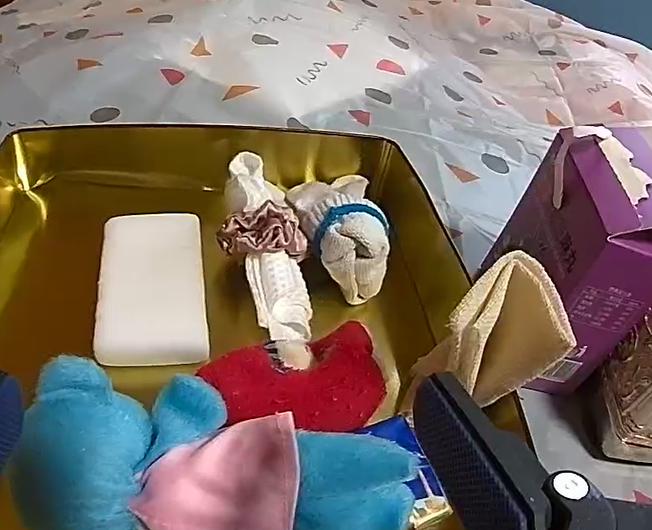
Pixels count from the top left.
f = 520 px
Prompt: What depth would a depth sensor at the camera report for the point at <544, 170>? Report lengths in millimeters. Answer in JSON.
Response: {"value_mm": 300}

Prompt: The point at <453, 205> is how far from the camera? Report lengths in millimeters. Answer in JSON.
Response: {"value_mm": 420}

Prompt: In three-dimensional space, how far apart are the point at <544, 170> and the point at <406, 435>? Report lengths in millimeters. Answer in JSON.
Response: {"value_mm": 182}

